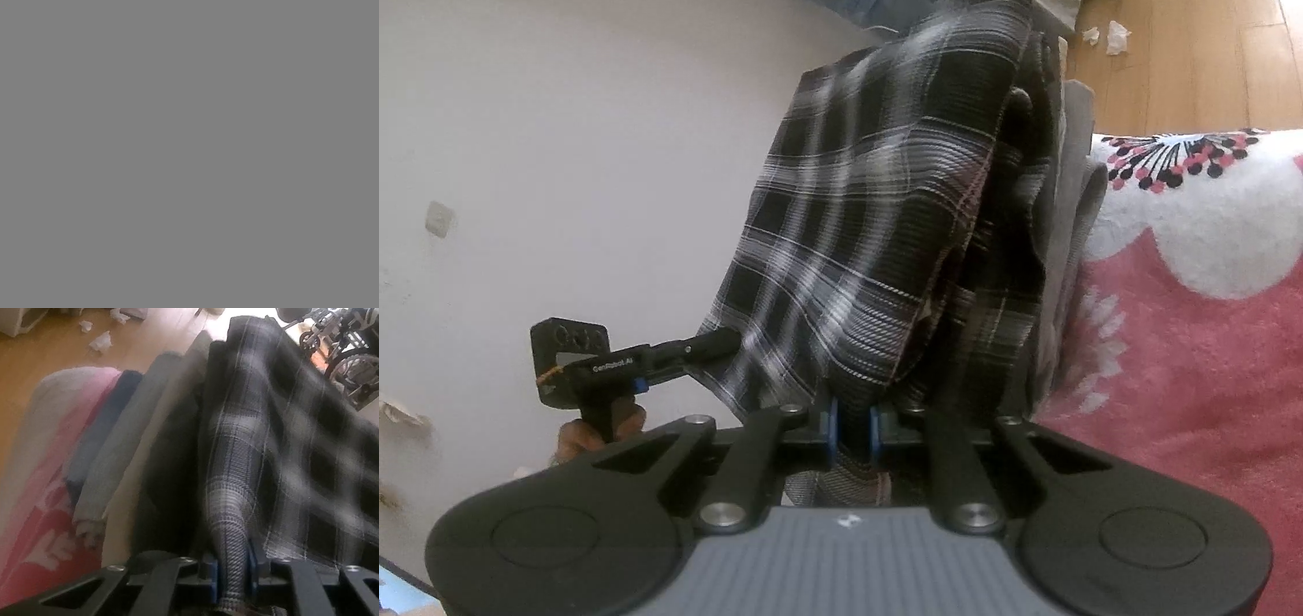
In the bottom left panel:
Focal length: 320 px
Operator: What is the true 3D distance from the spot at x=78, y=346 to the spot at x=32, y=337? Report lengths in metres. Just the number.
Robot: 0.19
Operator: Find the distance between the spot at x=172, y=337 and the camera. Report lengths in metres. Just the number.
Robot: 1.41
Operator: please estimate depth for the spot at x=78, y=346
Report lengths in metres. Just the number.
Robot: 1.09
